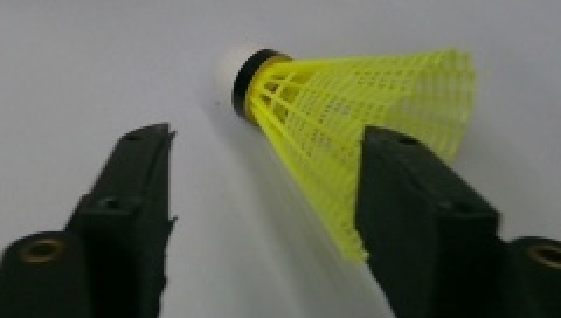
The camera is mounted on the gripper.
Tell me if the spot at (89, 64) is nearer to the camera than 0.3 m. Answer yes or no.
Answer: Yes.
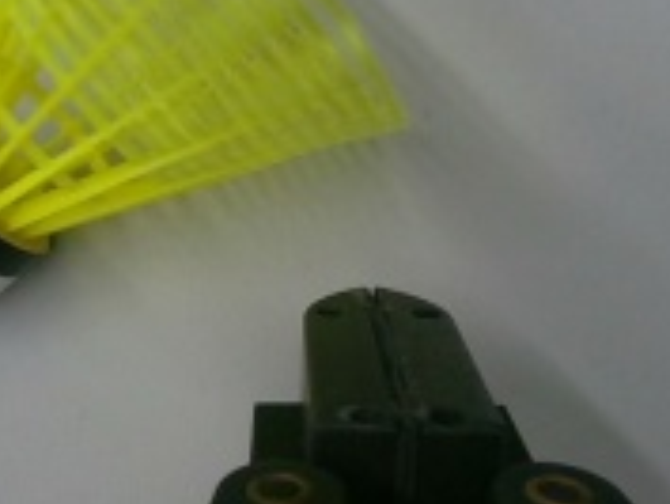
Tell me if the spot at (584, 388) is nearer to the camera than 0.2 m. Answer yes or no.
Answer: Yes.
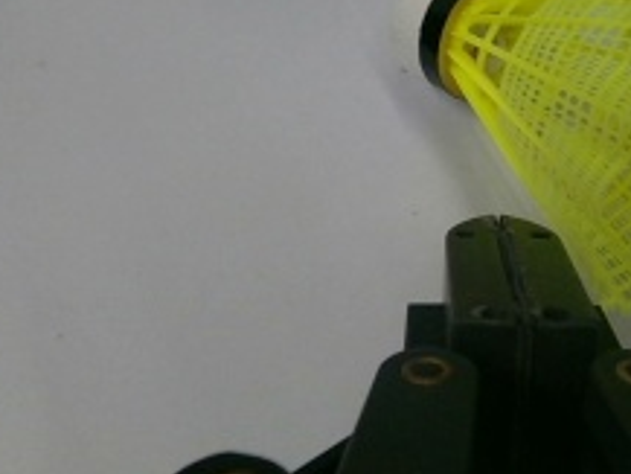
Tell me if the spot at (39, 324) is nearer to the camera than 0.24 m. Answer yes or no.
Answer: Yes.
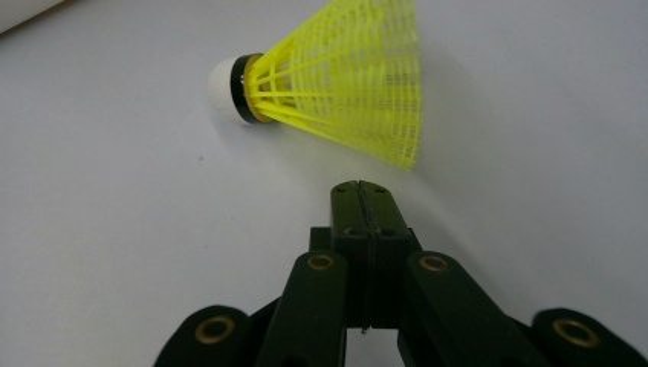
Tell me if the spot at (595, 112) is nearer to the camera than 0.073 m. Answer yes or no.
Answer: No.
